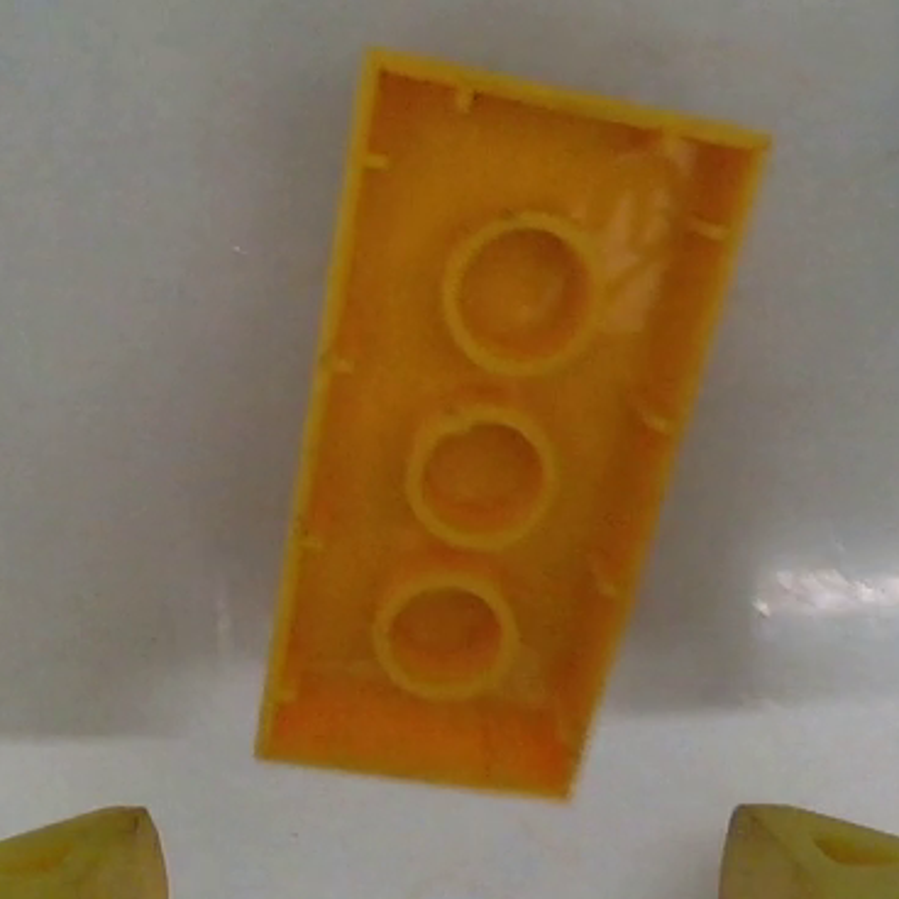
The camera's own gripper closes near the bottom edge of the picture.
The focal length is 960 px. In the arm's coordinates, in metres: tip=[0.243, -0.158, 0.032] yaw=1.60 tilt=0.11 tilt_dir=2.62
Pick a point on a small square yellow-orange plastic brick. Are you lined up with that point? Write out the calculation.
Small square yellow-orange plastic brick: at (536, 245)
Spot straight below the gripper: (432, 755)
Gap right in the image ≈ 0.009 m
Gap up in the image ≈ 0.058 m
Image right, in the arm's axes = (cos(yaw), sin(yaw)) = (cos(1.60), sin(1.60)) = (-0.029, 1.000)
Image up, in the arm's axes = (-sin(yaw), cos(yaw)) = (-1.000, -0.029)
Move = gap right * image right + gap up * image up = 0.009 * (-0.029, 1.000) + 0.058 * (-1.000, -0.029) = (-0.058, 0.007) m
Target = tip + move = (0.243, -0.158) + (-0.058, 0.007) = (0.185, -0.151) m
Length of the move = sqrt((-0.058)^2 + 0.007^2) = 0.058 m
Lined up (within 0.02 m)? 0.058 >= 0.02, so no
